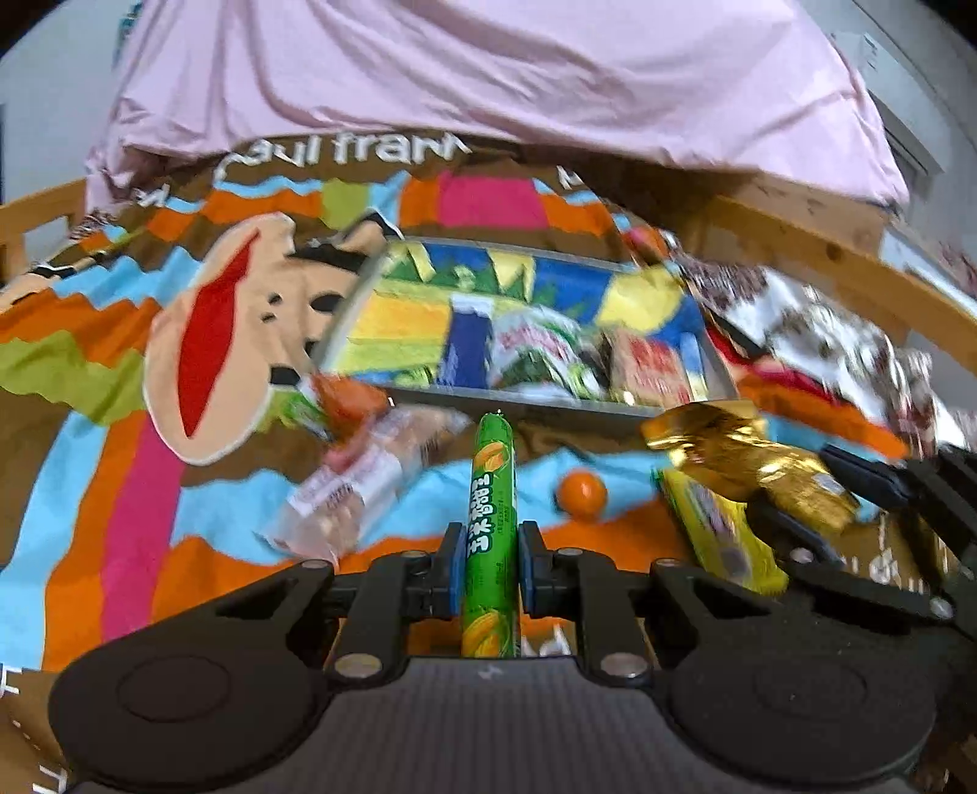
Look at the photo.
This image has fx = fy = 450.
Input: Any idea how wide the small orange fruit @ (581, 491) is?
Output: I'd estimate 3.2cm.
Input: Which is more close to camera, the small orange fruit @ (581, 491) or the pink cloth?
Output: The small orange fruit is nearer the lens.
